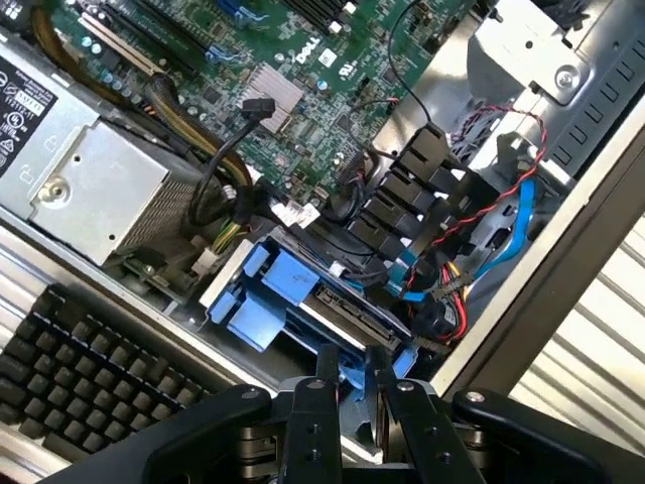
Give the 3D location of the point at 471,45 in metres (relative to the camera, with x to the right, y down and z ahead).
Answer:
(0.109, -0.147, 0.288)

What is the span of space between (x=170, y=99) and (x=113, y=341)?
0.216 m

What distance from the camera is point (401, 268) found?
190 millimetres

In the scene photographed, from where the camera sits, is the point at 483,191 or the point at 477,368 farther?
the point at 483,191

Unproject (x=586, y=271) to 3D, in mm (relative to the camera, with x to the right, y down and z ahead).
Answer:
(151, 14, 224)

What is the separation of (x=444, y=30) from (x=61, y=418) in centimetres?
48.8

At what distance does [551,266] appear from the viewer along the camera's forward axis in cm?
22.2

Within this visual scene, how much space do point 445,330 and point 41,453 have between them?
1.331 ft

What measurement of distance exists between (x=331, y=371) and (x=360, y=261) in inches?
9.86

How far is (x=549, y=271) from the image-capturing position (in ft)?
0.729

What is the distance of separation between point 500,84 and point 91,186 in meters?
0.285

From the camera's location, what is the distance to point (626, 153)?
22.1cm

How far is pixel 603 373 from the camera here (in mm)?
429

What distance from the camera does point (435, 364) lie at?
0.230m

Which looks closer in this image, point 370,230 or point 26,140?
point 26,140

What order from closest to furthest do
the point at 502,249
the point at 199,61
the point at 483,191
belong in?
the point at 502,249
the point at 483,191
the point at 199,61

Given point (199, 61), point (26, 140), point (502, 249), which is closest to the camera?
point (26, 140)

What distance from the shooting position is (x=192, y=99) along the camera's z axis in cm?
34.3

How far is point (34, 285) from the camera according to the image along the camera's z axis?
0.366m

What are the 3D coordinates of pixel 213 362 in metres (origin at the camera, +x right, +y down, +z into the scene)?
(-0.059, 0.063, 0.214)

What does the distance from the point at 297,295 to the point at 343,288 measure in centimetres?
3.0

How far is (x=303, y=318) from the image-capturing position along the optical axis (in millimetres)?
268

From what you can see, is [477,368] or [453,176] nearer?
[477,368]
